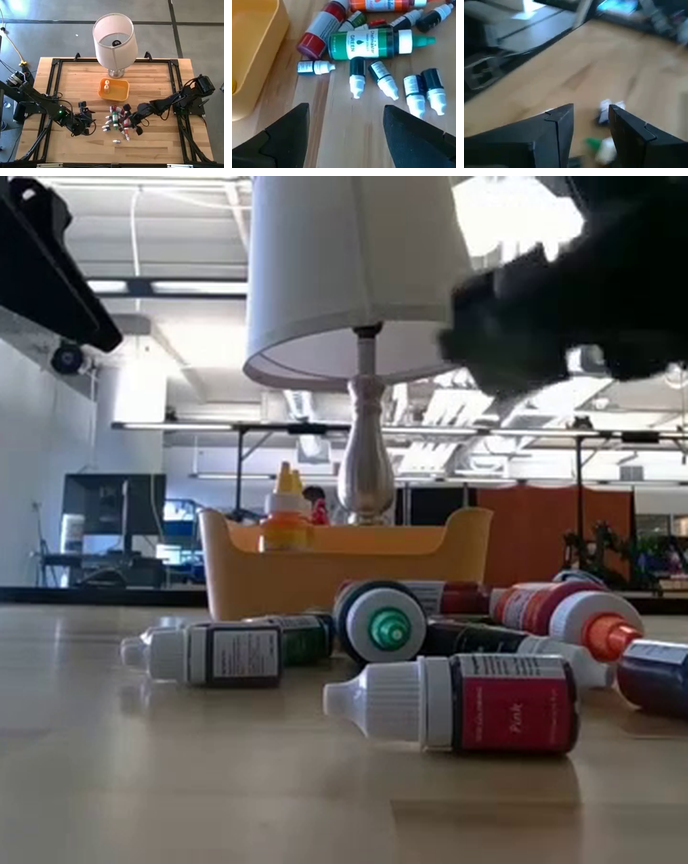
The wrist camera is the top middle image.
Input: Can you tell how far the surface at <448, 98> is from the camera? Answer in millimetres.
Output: Looks like 244 millimetres.
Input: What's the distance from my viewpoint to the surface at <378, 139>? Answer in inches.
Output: Estimated at 9.4 inches.
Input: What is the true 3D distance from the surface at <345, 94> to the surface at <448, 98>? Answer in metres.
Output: Around 0.115 metres.
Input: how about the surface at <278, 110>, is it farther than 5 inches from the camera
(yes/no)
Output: yes
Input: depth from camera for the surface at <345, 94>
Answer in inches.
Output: I'd estimate 10.6 inches.
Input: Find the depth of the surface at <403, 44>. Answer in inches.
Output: I'd estimate 9.9 inches.
